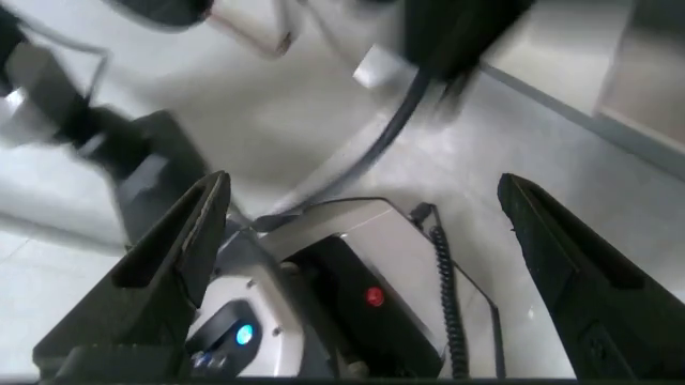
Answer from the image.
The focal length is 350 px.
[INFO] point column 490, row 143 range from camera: 0.796 m
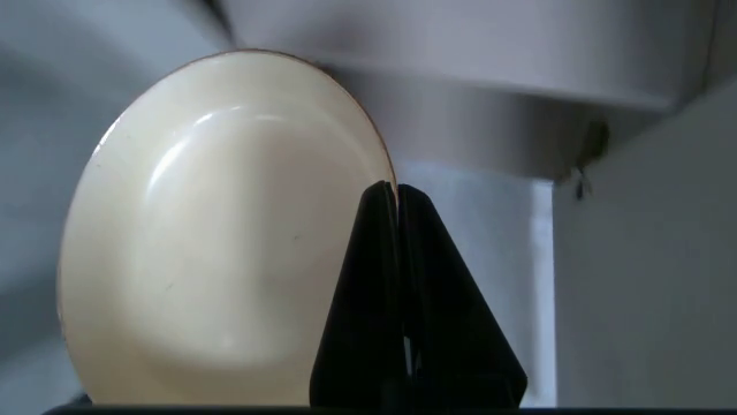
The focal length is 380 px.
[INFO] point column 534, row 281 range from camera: 0.676 m
